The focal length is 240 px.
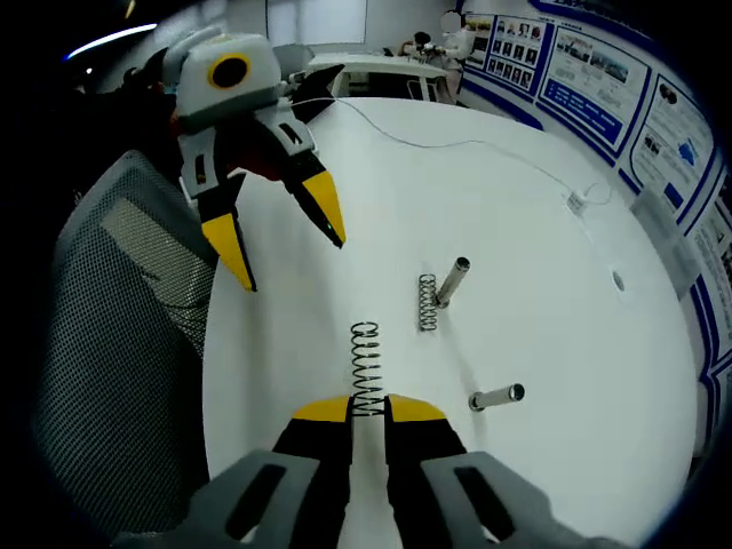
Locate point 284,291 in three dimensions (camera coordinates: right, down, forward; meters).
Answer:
(-0.079, 0.007, 0.211)

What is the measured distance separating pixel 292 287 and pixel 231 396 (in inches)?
4.41

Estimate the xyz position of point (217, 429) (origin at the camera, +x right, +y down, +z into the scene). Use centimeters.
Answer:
(-12.3, 11.8, 14.0)

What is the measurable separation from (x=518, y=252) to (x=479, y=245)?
0.057m

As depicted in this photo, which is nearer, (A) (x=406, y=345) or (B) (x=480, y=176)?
(A) (x=406, y=345)

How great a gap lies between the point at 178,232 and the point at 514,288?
36.6 cm

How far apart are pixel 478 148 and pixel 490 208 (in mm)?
219

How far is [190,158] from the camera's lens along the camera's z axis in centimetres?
11.1

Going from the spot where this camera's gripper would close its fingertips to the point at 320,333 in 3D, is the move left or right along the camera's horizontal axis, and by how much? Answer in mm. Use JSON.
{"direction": "left", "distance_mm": 45}

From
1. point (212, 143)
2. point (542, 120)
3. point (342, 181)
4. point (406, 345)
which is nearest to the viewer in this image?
point (212, 143)

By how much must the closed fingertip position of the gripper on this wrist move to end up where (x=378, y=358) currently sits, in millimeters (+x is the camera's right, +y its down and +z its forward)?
(2, -2, 59)

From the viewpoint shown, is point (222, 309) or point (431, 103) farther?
point (431, 103)

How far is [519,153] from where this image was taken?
1.437 ft

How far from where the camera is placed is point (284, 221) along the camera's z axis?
10.16 inches

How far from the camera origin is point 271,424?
15.0 centimetres

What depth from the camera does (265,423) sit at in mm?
149

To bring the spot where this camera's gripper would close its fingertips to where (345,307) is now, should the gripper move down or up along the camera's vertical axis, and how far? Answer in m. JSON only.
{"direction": "up", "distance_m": 0.041}

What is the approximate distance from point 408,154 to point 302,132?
0.869ft

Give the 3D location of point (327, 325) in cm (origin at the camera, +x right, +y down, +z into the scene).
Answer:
(-3.6, 3.5, 19.7)

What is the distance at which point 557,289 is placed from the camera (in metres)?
0.232

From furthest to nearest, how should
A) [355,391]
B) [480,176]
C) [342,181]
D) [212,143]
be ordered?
[480,176]
[342,181]
[355,391]
[212,143]

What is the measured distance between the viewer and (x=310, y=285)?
0.710ft

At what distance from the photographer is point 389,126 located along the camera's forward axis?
427 millimetres

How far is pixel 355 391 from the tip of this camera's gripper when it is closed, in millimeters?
51

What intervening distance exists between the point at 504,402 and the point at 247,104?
268mm

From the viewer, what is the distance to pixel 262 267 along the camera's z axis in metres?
0.224

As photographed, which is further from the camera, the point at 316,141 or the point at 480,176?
the point at 316,141
